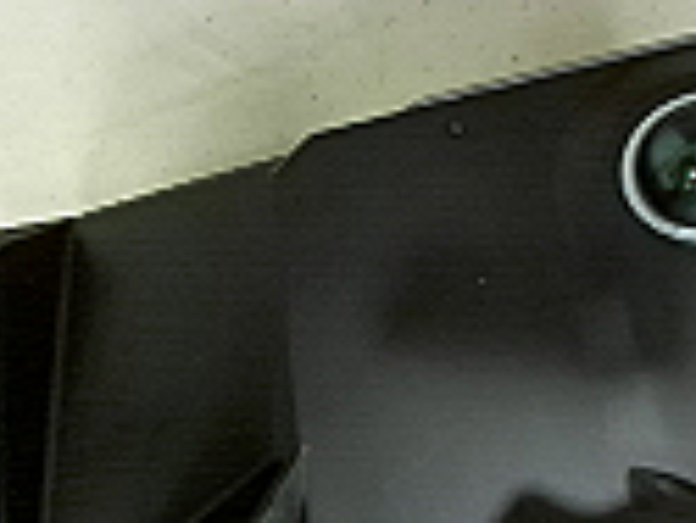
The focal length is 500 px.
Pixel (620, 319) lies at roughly 0.175 m from the camera.
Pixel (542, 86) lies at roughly 0.193 m from the camera.
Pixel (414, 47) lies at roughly 0.490 m from the camera.
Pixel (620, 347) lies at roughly 0.174 m from the camera.
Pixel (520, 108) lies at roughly 0.195 m from the camera.
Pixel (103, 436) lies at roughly 0.307 m from the camera.
